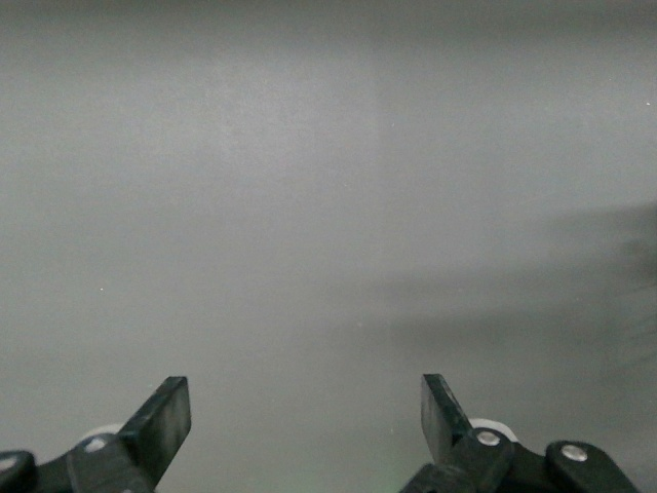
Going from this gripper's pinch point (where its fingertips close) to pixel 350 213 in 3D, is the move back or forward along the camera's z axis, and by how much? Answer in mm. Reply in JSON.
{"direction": "forward", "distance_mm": 407}

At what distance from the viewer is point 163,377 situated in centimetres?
62.1

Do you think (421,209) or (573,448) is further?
(421,209)

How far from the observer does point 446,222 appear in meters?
0.571

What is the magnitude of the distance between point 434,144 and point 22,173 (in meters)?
0.593

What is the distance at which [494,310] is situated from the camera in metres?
0.592

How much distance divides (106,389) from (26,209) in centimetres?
30.0

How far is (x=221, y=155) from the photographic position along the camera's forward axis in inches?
22.07

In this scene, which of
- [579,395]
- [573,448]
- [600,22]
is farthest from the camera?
[579,395]

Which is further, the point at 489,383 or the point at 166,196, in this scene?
the point at 489,383

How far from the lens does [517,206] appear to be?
0.565 m

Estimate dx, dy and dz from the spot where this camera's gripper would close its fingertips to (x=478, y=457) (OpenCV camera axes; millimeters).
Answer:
(47, -11, -67)

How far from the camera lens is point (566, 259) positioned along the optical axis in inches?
22.71

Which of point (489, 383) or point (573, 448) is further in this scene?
point (489, 383)

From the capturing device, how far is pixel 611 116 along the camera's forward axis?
1.776 feet

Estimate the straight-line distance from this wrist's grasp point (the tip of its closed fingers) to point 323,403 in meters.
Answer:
0.491

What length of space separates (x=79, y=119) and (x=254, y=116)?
24.8 centimetres

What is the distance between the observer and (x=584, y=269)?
0.579m

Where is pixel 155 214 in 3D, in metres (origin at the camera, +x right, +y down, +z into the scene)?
(-0.256, -0.054, 0.577)

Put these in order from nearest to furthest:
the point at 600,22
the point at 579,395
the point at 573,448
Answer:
the point at 573,448
the point at 600,22
the point at 579,395

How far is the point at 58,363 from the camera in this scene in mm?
620

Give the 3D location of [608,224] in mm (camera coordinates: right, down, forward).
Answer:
(398, -38, 567)

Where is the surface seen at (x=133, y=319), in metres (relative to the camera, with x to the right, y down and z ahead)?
(-0.303, 0.106, 0.606)

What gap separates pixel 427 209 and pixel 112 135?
0.459 metres

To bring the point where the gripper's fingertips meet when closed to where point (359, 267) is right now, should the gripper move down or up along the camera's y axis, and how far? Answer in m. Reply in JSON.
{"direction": "up", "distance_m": 0.038}

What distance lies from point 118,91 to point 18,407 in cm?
52.1

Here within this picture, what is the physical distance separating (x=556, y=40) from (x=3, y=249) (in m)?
0.842
